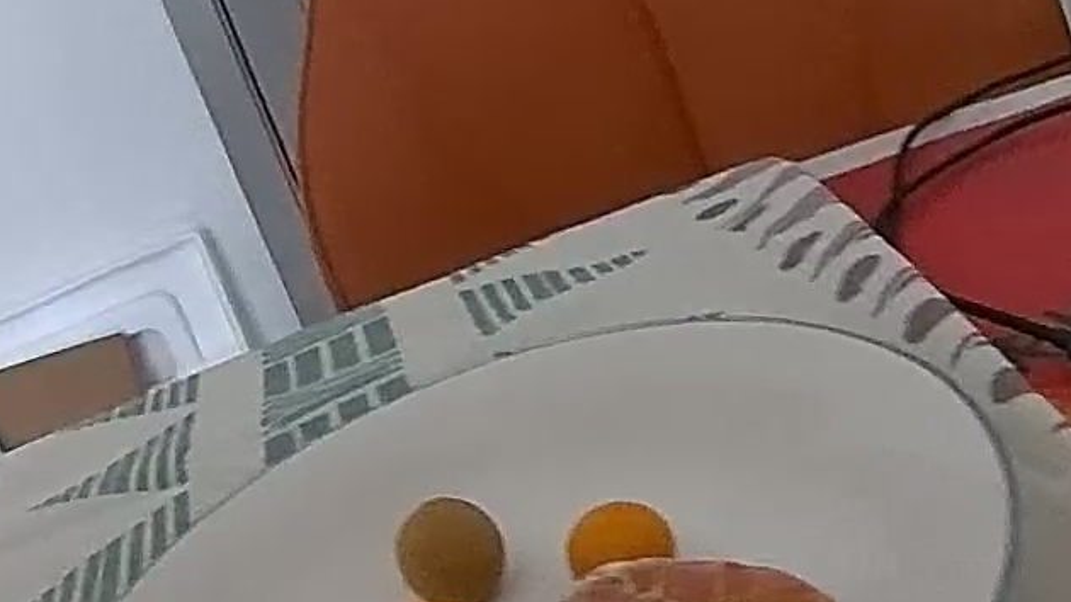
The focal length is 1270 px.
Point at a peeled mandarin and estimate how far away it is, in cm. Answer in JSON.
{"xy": [619, 538], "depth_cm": 27.8}
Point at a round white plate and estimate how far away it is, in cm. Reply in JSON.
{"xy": [959, 477], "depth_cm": 23.2}
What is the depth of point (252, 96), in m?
1.644
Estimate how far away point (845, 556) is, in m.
0.252
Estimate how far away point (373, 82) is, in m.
0.721
